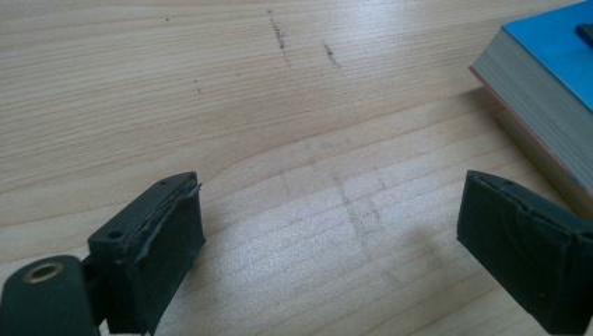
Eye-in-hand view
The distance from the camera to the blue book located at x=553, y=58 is 101 millimeters.
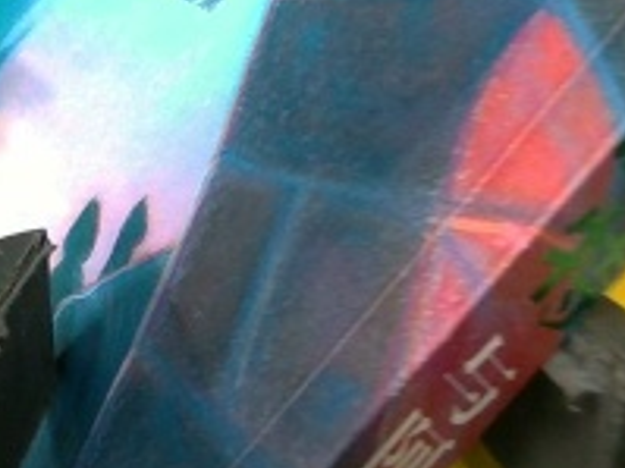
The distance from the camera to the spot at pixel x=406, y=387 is 80 millimeters.
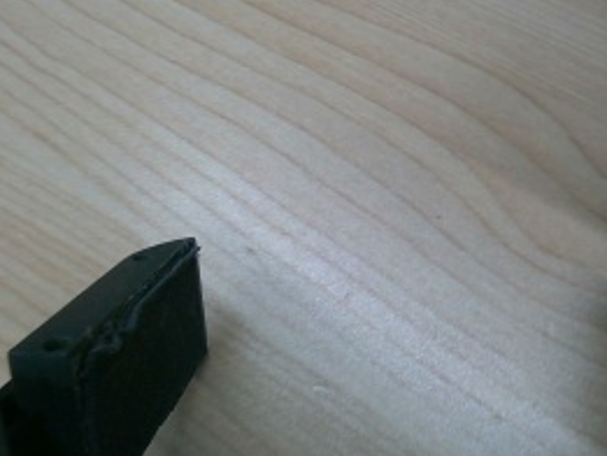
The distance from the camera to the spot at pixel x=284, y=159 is 122 millimeters.
